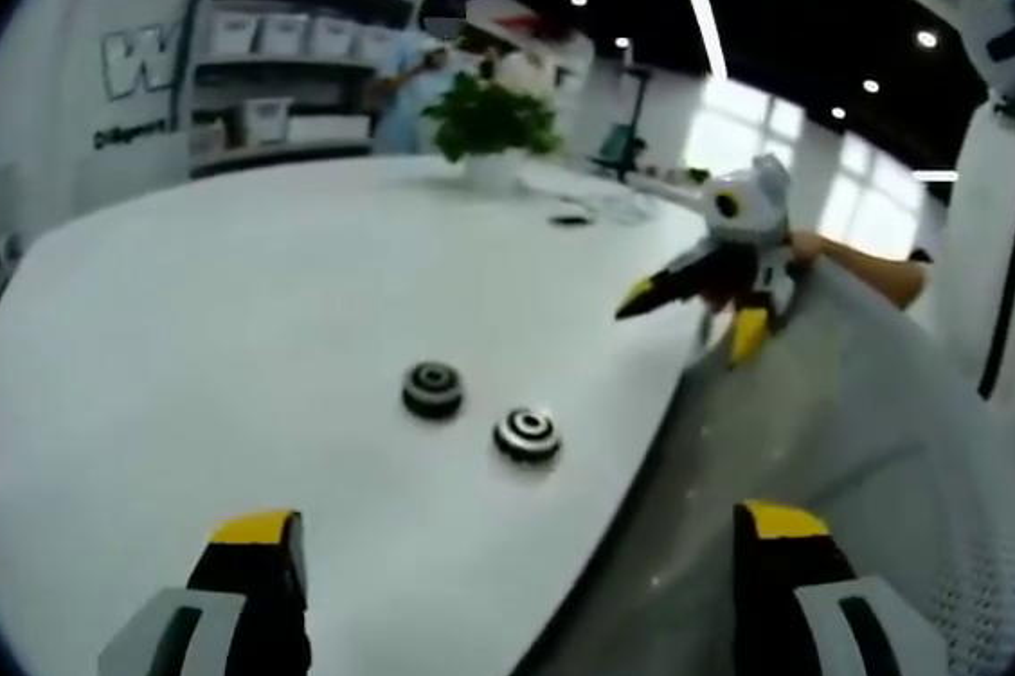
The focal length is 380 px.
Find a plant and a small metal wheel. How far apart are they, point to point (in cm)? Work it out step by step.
Plant: pixel (485, 117), depth ≈ 80.4 cm
Small metal wheel: pixel (432, 389), depth ≈ 24.9 cm
Gap in the image plane ≈ 55.3 cm
Depth gap = 80.4 − 24.9 = 55.5 cm
Distance = √(gap in the image plane² + depth gap²) = √(55.3² + 55.5²) = 78.3 cm
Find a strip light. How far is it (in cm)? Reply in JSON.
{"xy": [711, 38], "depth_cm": 270.0}
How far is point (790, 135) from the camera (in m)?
3.180
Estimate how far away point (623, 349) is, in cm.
38.5
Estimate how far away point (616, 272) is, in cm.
58.9
